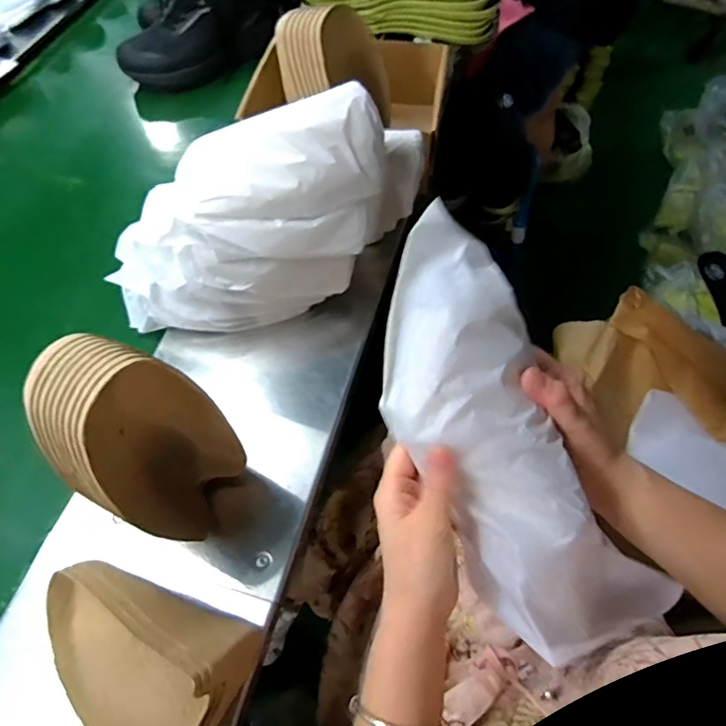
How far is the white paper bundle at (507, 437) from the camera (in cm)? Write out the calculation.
Endpoints: (411, 232), (634, 632)
Physical size ≈ 30.8 cm
Size in the image = sqrt((634 - 411)^2 + (632 - 232)^2) = 458 px
Focal length ≈ 510 px
Distance = focal length * physical size / size in the image = 510 * 30.8 / 458 = 34.3 cm
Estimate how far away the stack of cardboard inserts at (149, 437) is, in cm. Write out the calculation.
Endpoints: (31, 366), (244, 473)
Physical size ≈ 20.4 cm
Size in the image = sqrt((244 - 31)^2 + (473 - 366)^2) = 238 px
Distance = focal length * physical size / size in the image = 510 * 20.4 / 238 = 43.7 cm
